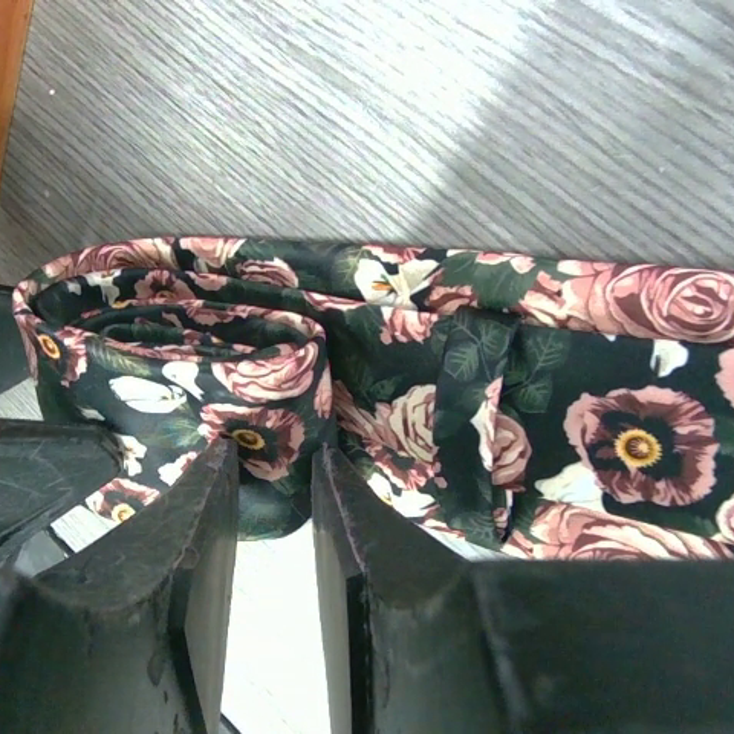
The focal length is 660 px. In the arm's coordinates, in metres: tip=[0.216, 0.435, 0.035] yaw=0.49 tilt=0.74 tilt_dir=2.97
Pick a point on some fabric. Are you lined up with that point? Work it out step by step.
Fabric: at (693, 409)
Going straight down, the gripper lands at: (273, 455)
Error right in the picture ≈ 0.075 m
Error up in the picture ≈ 0.030 m
Picture right, in the arm's axes = (cos(yaw), sin(yaw)) = (cos(0.49), sin(0.49)) = (0.882, 0.471)
Picture up, in the arm's axes = (-sin(yaw), cos(yaw)) = (-0.471, 0.882)
Move = error right × picture right + error up × picture up = 0.075 × (0.882, 0.471) + 0.030 × (-0.471, 0.882) = (0.052, 0.062) m
Goal = tip + move = (0.216, 0.435) + (0.052, 0.062) = (0.268, 0.497) m
Distance to move = √(0.052² + 0.062²) = 0.081 m
Lined up (within 0.02 m)? 0.081 ≥ 0.02, so no
